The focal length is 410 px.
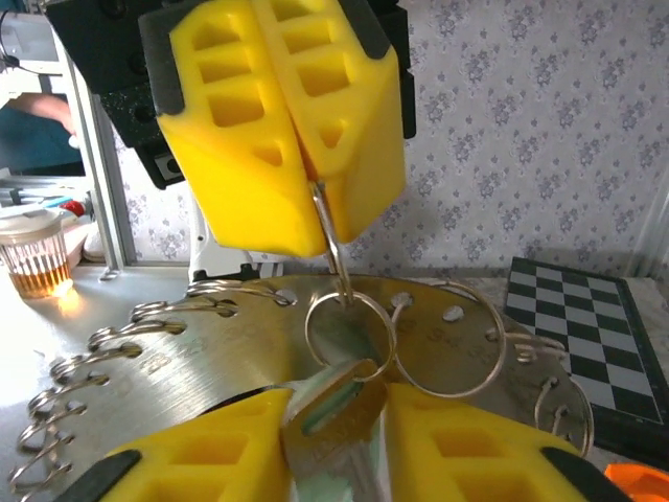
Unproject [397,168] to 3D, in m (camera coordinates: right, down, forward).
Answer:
(0.014, -0.019, 0.095)

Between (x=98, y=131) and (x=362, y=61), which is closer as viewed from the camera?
(x=362, y=61)

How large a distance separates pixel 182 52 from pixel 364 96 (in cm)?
4.2

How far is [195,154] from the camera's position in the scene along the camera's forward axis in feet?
0.259

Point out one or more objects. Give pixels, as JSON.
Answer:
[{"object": "tiny pale whitish-green oblong key", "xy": [332, 413]}]

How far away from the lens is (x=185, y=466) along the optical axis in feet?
0.199

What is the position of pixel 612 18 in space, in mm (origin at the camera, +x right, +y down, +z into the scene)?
(432, -365, 633)

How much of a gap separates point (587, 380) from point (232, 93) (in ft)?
1.696

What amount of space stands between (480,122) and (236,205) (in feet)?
2.281

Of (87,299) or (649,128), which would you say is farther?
(649,128)

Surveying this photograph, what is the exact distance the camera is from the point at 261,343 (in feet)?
0.358

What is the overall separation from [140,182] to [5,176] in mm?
706

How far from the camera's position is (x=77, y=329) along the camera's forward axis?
56.9 centimetres

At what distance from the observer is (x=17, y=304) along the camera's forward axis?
0.617 m

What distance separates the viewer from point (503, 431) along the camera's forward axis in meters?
0.069

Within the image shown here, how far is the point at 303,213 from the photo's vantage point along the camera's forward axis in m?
0.074

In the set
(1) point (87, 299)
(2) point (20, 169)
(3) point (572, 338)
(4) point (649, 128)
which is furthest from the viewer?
(2) point (20, 169)

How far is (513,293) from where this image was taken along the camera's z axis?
0.628m
